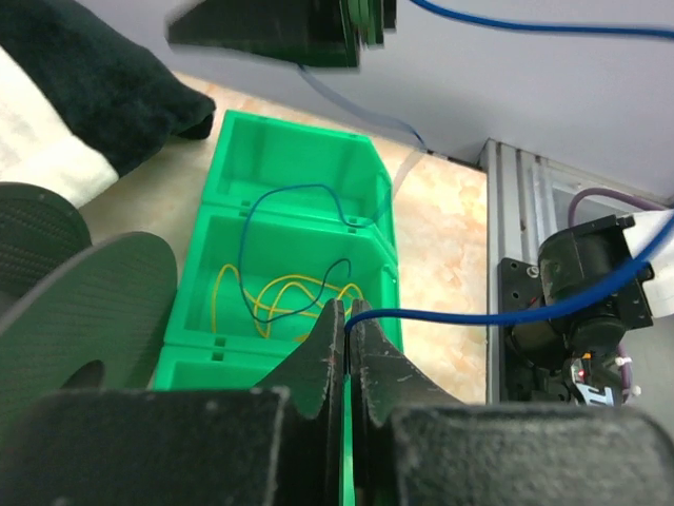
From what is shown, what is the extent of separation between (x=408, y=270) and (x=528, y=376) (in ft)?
0.495

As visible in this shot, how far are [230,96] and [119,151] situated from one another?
251mm

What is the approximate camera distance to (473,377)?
410 millimetres

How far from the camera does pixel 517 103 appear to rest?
593mm

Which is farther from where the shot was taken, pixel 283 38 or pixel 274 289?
pixel 274 289

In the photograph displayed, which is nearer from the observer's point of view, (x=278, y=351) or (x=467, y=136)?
(x=278, y=351)

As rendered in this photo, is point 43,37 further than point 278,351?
Yes

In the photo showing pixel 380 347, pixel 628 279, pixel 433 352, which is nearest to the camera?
pixel 380 347

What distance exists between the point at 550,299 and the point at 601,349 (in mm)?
55

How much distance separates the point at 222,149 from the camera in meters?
0.402

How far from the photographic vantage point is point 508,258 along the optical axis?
19.50 inches

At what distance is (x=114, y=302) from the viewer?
229 mm

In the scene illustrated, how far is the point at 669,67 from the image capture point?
0.521m

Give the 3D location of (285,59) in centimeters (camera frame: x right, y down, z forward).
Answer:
(-2.4, -9.0, 21.2)

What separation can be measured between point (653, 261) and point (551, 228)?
26.4 cm

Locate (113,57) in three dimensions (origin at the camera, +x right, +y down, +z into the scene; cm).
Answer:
(-17.7, -15.4, 36.1)

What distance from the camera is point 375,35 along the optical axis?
0.199 metres

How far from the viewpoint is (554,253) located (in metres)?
0.355

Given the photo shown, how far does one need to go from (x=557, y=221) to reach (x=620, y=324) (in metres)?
0.279

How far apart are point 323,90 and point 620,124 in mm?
400

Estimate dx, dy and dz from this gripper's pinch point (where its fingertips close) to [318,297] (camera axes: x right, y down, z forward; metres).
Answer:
(-0.021, 0.021, 0.267)

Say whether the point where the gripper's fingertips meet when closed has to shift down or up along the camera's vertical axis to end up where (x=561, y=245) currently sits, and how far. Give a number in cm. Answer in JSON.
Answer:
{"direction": "up", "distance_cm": 2.6}

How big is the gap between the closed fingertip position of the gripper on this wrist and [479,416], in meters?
0.115

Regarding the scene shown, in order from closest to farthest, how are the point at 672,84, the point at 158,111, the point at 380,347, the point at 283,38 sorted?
the point at 380,347 → the point at 283,38 → the point at 158,111 → the point at 672,84

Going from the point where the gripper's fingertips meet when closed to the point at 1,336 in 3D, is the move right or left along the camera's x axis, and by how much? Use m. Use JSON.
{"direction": "left", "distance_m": 0.120}

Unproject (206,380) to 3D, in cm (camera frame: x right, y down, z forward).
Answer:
(-8.5, 8.3, 30.1)

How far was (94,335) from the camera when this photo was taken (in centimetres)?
22.3
